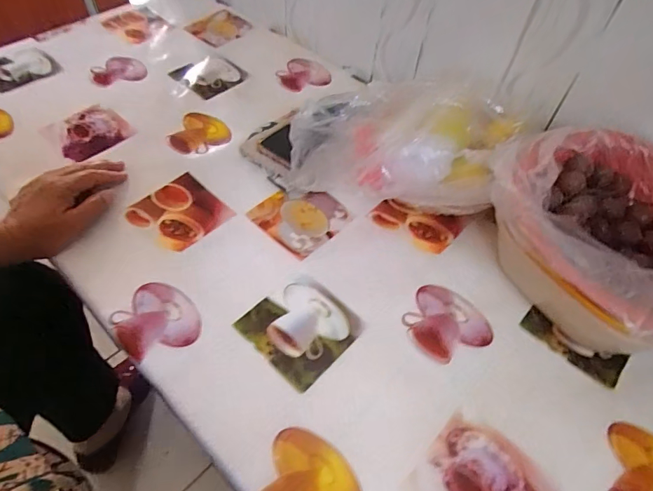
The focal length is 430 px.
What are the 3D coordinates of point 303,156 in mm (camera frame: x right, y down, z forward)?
(-24, -92, 442)

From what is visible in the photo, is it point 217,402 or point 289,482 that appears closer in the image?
point 289,482

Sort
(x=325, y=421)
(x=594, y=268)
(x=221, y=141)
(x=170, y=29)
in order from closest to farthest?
(x=594, y=268), (x=325, y=421), (x=221, y=141), (x=170, y=29)

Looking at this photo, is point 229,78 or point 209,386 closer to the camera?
point 209,386

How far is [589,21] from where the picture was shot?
1.465 ft

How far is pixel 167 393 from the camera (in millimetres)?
382

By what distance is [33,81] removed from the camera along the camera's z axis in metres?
0.654

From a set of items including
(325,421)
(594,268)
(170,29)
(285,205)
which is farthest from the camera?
(170,29)

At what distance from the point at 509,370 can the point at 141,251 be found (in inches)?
15.89

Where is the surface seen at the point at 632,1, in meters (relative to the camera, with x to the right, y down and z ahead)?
(0.302, -0.240, 0.420)

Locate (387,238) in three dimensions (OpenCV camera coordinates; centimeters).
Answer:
(7.3, -0.8, 50.9)

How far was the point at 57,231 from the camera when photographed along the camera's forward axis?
0.456 meters

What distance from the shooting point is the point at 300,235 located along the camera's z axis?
505mm

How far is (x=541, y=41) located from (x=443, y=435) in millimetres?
437

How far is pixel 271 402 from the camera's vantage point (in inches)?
15.05

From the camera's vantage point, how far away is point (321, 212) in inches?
20.75

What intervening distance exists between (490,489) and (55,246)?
0.480 meters

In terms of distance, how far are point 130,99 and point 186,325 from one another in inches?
15.46

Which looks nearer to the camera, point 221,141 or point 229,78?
point 221,141

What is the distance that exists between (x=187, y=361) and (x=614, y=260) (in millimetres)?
375

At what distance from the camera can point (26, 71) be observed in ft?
2.194

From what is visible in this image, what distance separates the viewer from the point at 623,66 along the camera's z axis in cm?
46.7

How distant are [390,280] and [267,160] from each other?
0.217 m
